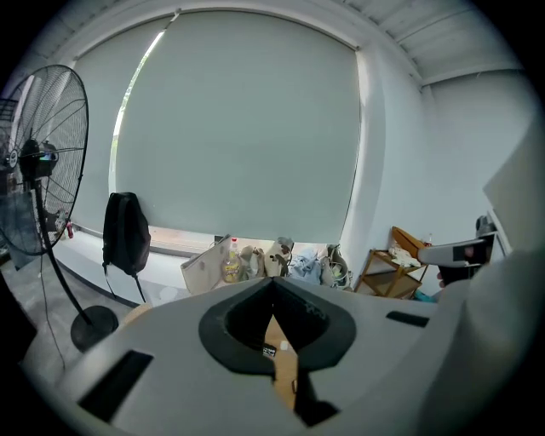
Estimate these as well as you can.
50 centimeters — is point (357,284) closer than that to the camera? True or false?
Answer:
False
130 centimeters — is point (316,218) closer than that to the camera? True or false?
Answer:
True
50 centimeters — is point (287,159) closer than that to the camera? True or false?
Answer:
False
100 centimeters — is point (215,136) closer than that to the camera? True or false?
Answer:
True
